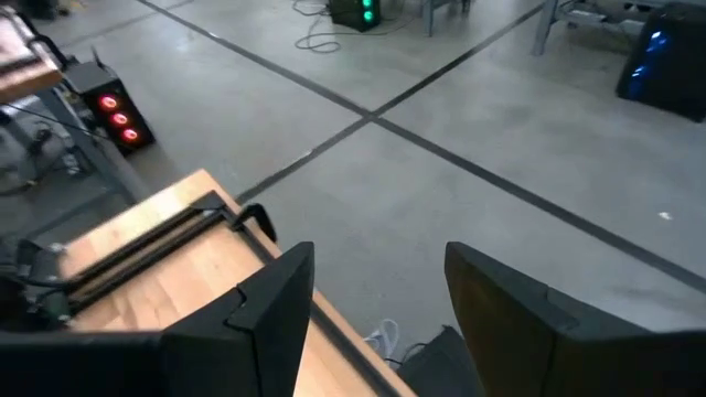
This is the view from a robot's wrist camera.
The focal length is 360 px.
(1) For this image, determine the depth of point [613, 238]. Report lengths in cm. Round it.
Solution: About 157cm from the camera.
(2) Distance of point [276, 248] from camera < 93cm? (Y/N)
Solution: Y
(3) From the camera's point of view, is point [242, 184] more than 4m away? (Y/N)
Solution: N
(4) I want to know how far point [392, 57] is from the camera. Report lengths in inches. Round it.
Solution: It's roughly 116in from the lens.
